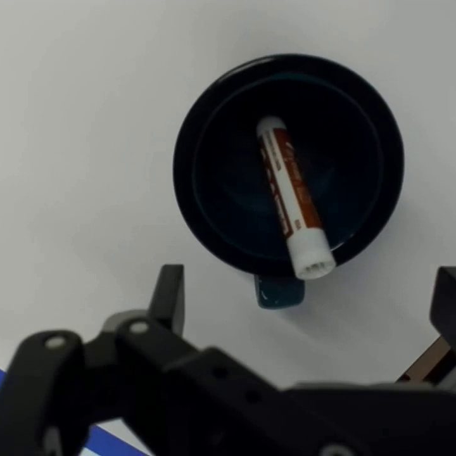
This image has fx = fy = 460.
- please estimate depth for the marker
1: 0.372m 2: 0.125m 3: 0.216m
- 3
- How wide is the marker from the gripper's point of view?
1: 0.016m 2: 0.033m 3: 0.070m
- 1
